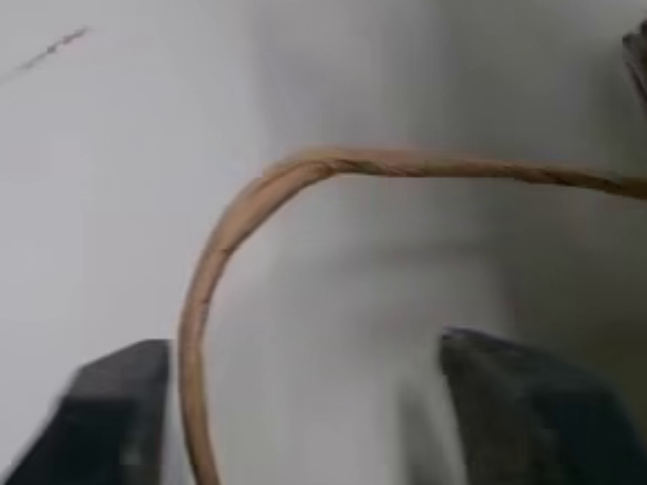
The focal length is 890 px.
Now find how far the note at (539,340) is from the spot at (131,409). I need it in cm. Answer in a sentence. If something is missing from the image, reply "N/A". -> N/A
